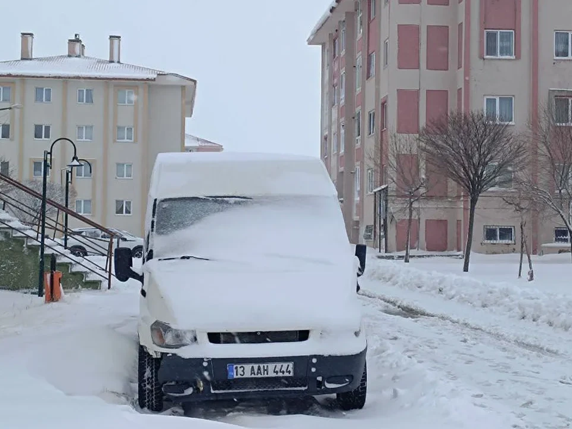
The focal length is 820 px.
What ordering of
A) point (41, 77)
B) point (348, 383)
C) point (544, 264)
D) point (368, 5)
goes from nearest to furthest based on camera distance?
point (348, 383)
point (544, 264)
point (368, 5)
point (41, 77)

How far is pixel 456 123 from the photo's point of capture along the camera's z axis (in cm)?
2505

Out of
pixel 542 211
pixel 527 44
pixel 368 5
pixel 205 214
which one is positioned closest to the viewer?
pixel 205 214

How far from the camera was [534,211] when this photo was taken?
33217 mm

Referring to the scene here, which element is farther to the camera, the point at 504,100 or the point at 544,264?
the point at 504,100

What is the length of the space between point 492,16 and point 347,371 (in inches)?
1402

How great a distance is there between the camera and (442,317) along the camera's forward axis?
13.4 metres

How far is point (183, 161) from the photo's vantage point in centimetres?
827

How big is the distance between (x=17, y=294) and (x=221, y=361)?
460 inches

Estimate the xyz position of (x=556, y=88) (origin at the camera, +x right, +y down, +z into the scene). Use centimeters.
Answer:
(1270, -591, 3888)

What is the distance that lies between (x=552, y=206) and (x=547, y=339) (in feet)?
63.4

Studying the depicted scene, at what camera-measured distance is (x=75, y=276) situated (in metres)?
17.7

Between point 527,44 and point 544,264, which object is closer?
point 544,264

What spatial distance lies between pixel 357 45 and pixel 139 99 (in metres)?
18.1

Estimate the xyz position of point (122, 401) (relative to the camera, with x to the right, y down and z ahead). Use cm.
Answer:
(-131, 150, 657)

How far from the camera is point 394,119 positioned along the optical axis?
40.5m

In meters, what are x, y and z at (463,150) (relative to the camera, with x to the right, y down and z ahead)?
(5.06, -1.82, 23.50)

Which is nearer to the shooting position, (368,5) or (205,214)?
(205,214)

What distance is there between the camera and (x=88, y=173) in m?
58.9

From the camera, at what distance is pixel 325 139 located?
59429 millimetres

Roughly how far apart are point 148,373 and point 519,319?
8.27m

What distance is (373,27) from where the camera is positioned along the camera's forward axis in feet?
148

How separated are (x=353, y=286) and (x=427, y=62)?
3551cm
